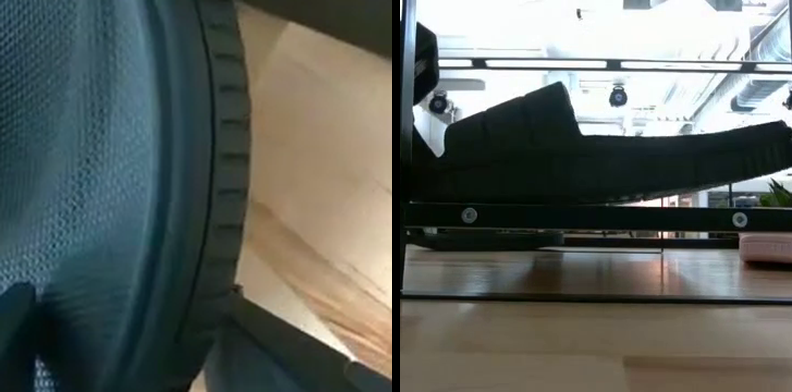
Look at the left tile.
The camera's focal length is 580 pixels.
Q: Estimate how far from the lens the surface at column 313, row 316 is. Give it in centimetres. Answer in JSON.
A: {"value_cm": 13.5}
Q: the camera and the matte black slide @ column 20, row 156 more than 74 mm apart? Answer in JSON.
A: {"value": true}
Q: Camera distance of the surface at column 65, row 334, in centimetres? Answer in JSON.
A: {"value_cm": 9.3}
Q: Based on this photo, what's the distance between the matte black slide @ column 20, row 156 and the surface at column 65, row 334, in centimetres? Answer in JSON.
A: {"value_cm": 3.3}
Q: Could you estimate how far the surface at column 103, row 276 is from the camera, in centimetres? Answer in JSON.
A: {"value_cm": 8.8}
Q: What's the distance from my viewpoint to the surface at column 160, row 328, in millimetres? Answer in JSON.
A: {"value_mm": 85}
